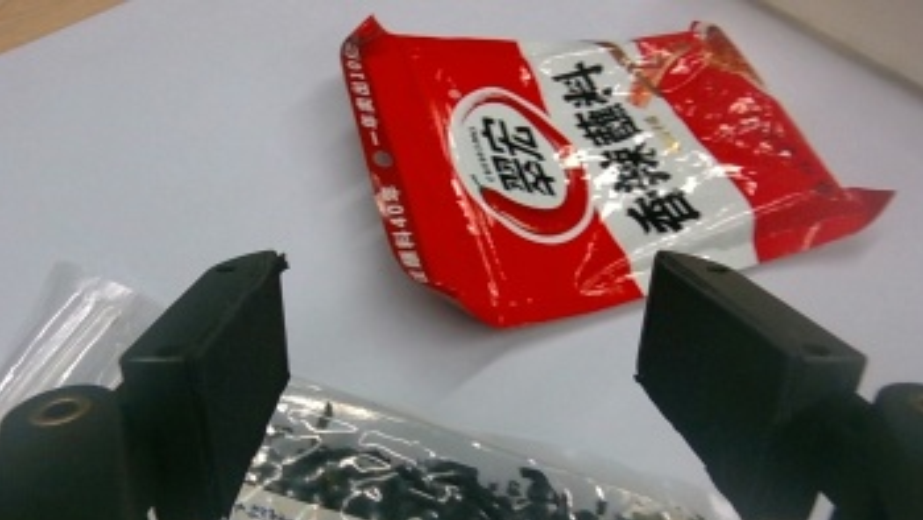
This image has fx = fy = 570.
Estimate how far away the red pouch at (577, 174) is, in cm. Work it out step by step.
True size ≈ 20.1 cm
Edge pixels: (371, 171), (832, 179)
Size in the image = √((832 − 371)² + (179 − 171)²) = 461 px
Depth = focal length × true size / size in the image = 570 × 20.1 / 461 = 24.9 cm
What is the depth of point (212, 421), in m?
0.076
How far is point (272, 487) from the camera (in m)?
0.177
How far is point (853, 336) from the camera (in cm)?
23.8
